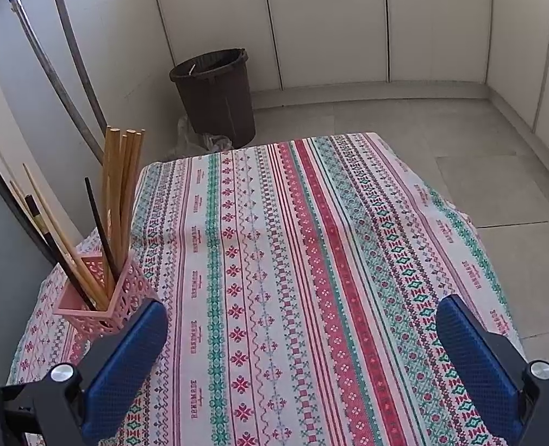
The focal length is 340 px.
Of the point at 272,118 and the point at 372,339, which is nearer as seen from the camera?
the point at 372,339

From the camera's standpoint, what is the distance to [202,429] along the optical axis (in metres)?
0.267

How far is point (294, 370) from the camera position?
0.298 metres

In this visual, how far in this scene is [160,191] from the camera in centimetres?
54.7

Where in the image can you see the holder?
(105,303)

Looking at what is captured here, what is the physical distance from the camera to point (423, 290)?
0.330 meters

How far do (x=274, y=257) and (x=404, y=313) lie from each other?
0.164 metres

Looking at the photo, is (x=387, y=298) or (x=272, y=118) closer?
(x=387, y=298)

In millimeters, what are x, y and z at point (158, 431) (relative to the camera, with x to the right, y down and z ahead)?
(-117, 204, 268)

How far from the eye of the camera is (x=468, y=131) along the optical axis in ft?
3.209

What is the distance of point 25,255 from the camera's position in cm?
43.8

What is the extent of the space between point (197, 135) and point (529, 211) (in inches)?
40.30

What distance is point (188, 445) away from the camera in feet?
0.841

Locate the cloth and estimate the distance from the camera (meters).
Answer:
(309, 285), 0.364 meters

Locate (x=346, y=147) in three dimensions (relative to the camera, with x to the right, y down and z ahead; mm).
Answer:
(118, -125, 536)

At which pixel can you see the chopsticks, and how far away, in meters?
(120, 186), 0.262 meters

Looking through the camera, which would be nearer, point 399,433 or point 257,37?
point 399,433

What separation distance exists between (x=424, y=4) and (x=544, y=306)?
100.5 centimetres

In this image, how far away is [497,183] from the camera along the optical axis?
0.779 metres

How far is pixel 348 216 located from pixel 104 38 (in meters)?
0.838
